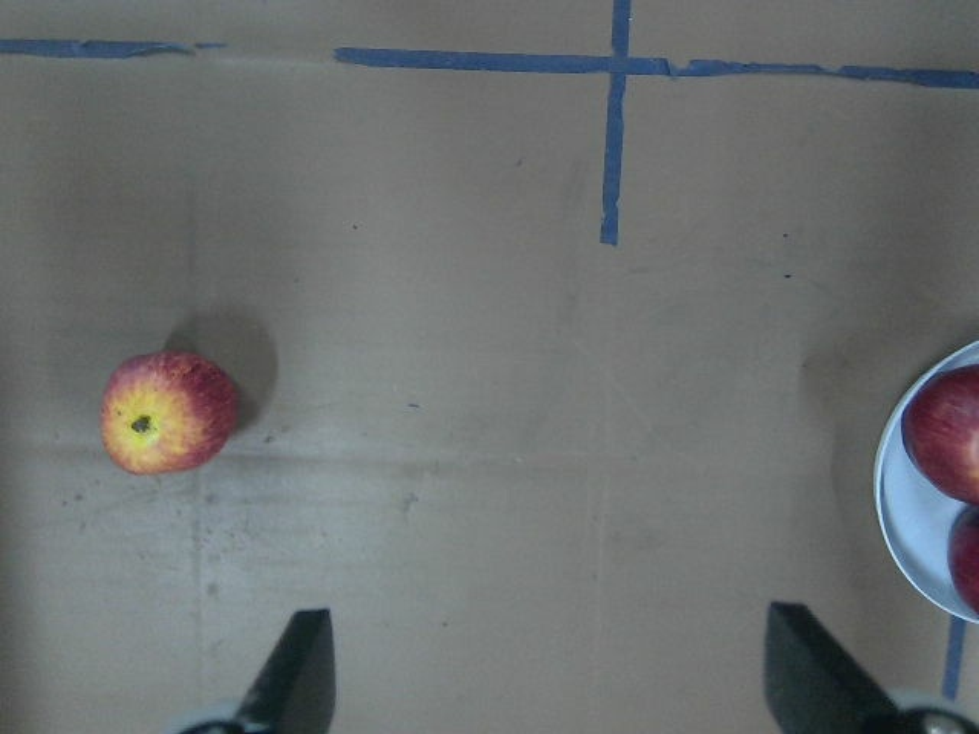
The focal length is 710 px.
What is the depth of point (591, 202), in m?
0.422
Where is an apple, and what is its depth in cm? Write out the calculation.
Position in the image: (169, 401)
Endpoints: (169, 350), (169, 471)
Apparent size = 471 − 350 = 121 px
Actual size ≈ 6.6 cm
Depth = focal length × actual size ÷ apparent size = 710 × 6.6 ÷ 121 = 38.7 cm
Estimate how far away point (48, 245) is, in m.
0.425
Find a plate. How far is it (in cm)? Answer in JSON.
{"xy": [915, 516], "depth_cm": 43.9}
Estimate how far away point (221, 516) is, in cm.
44.4
